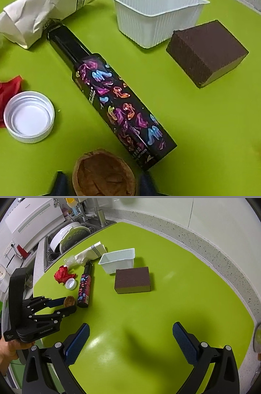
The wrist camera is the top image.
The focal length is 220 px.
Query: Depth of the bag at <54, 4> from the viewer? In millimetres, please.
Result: 143
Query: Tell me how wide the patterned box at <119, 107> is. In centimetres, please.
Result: 2.5
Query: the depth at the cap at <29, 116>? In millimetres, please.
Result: 136
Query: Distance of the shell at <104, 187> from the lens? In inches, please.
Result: 4.7
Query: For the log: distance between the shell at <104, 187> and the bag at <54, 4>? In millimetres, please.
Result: 129
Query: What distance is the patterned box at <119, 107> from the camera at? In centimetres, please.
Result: 13.0
